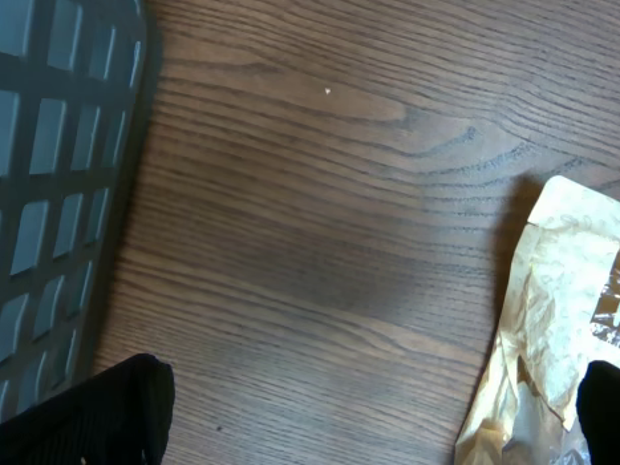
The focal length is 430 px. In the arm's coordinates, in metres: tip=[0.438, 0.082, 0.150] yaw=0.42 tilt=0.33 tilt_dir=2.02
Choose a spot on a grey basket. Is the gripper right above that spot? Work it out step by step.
Grey basket: at (45, 44)
Where the gripper would land: (371, 251)
Error right in the picture ≈ -0.103 m
Error up in the picture ≈ 0.084 m
Picture right, in the arm's axes = (cos(yaw), sin(yaw)) = (cos(0.42), sin(0.42)) = (0.913, 0.408)
Picture up, in the arm's axes = (-sin(yaw), cos(yaw)) = (-0.408, 0.913)
Move = error right × picture right + error up × picture up = -0.103 × (0.913, 0.408) + 0.084 × (-0.408, 0.913) = (-0.128, 0.035) m
Target = tip + move = (0.438, 0.082) + (-0.128, 0.035) = (0.310, 0.117) m
Length of the move = √((-0.128)² + 0.035²) = 0.133 m
Lined up (within 0.02 m)? 0.133 ≥ 0.02, so no
